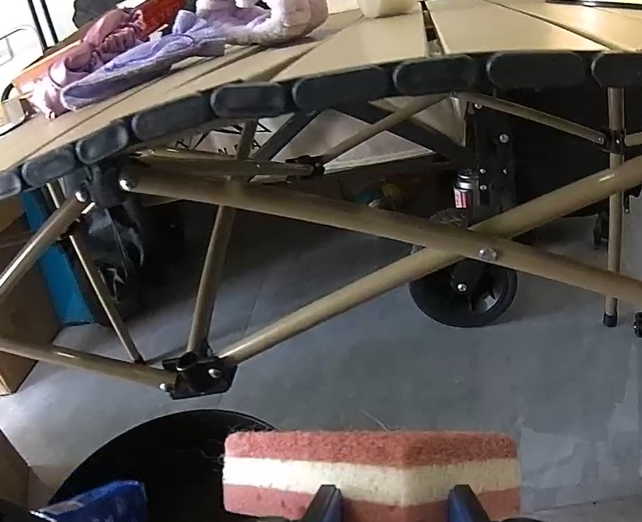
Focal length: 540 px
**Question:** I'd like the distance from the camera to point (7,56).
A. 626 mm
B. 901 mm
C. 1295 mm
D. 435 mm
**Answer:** C

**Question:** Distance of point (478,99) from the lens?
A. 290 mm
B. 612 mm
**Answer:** B

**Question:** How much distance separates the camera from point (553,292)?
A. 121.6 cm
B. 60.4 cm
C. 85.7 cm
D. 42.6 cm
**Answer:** C

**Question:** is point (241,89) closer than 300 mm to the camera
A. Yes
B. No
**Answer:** A

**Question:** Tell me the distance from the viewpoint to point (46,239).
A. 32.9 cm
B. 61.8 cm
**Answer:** A

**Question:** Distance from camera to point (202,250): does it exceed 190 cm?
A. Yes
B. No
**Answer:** B

